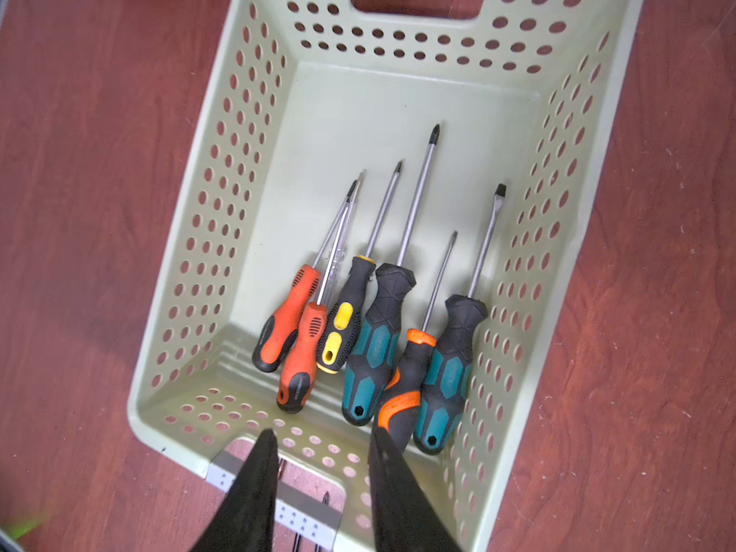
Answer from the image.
(1) Range to the pale green bin at column 205, row 224?
a: 107 mm b: 57 mm c: 201 mm
Solution: c
(2) Estimate depth: point column 673, row 232.
a: 576 mm b: 224 mm c: 360 mm d: 924 mm
Solution: b
(3) Can you tell how far point column 393, row 497 is from the camera?
a: 70 mm b: 35 mm
Solution: a
(4) Could you work out the distance between point column 457, row 244 and the pale green bin at column 205, row 224?
a: 180 mm b: 97 mm
Solution: a
